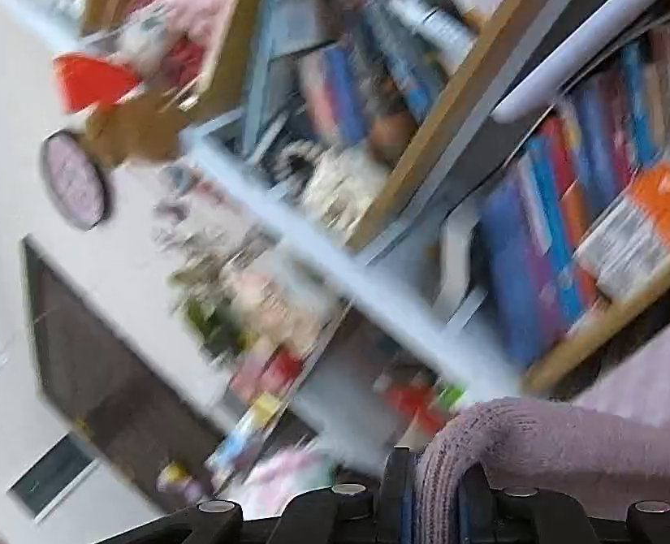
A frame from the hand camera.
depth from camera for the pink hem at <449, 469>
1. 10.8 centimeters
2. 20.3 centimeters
1. 10.8 centimeters
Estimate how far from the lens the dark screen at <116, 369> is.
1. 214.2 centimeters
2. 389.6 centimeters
1. 214.2 centimeters
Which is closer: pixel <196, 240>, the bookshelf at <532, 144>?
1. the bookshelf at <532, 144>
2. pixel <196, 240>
1. the bookshelf at <532, 144>
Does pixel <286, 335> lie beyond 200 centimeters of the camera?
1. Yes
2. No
2. No
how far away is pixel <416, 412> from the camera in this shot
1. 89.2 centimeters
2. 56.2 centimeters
1. 89.2 centimeters
